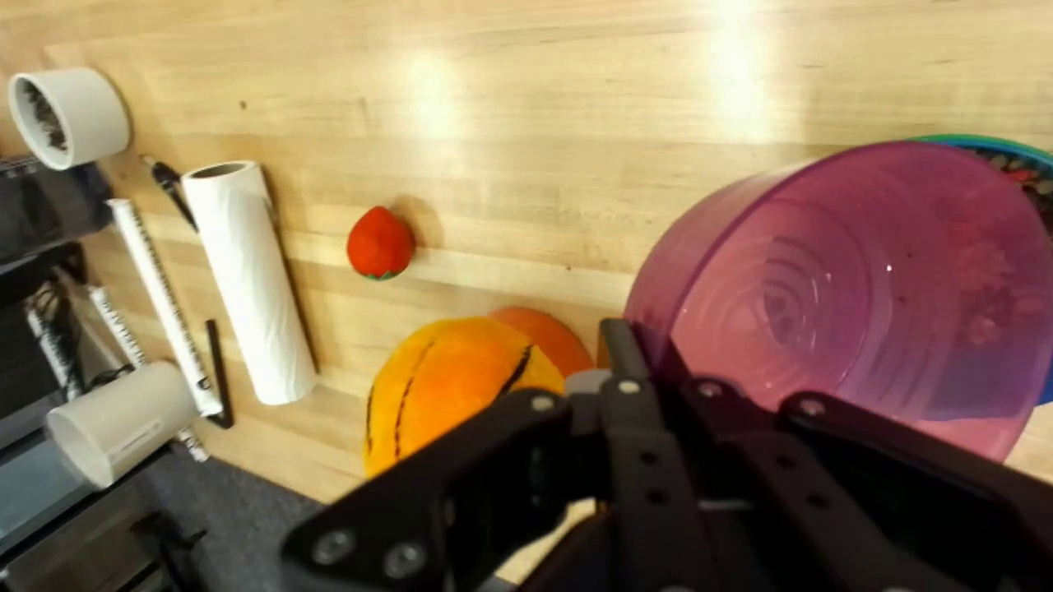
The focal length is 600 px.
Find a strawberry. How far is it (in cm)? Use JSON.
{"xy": [381, 242], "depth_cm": 40.4}
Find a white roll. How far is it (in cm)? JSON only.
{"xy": [248, 279], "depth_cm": 48.4}
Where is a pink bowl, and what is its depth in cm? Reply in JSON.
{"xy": [781, 289], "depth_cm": 20.7}
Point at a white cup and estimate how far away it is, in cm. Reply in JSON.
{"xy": [69, 118], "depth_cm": 50.2}
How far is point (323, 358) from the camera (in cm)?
55.3
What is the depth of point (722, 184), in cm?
30.8
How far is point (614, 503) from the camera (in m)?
0.09
